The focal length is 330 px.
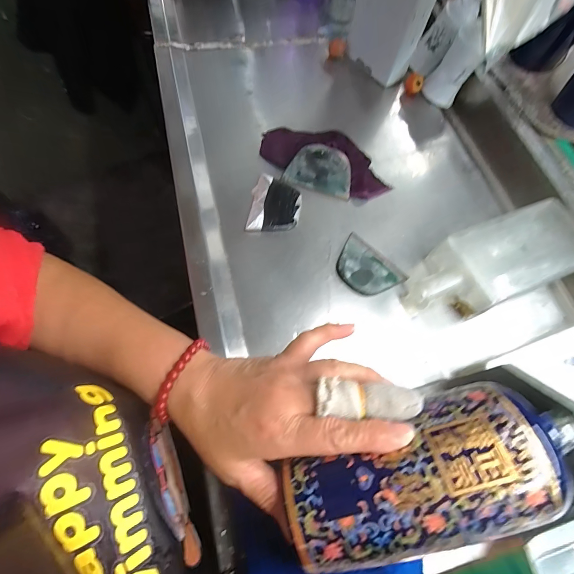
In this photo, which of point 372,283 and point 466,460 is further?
point 372,283

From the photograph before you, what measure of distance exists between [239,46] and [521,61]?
1.530 feet

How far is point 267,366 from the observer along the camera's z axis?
0.24 metres

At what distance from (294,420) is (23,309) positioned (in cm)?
21.4

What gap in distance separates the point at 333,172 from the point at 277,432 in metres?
0.33

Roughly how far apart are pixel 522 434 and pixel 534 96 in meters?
0.57

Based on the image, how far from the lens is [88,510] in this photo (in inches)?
6.93

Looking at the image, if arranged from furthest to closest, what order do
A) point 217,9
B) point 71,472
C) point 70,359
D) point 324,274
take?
point 217,9, point 324,274, point 70,359, point 71,472

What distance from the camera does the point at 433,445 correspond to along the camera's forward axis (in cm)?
19.3

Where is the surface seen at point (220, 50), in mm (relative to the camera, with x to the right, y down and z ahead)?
(-109, -391, 544)

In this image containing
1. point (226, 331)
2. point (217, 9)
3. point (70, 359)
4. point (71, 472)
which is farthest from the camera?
point (217, 9)

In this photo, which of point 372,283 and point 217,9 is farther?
point 217,9

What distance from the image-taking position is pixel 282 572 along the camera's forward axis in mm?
225

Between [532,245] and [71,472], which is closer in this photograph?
[71,472]

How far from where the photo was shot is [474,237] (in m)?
0.37

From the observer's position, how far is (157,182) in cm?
121.2

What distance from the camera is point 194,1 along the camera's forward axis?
0.62m

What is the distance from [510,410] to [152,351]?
245 millimetres

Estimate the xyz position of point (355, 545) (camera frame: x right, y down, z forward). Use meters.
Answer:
(0.039, 0.146, 0.186)

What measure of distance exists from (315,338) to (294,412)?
0.194ft

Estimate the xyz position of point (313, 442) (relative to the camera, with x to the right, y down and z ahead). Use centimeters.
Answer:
(1.6, 9.3, 19.6)

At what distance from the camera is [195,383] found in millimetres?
232

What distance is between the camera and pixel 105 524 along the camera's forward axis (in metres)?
0.18
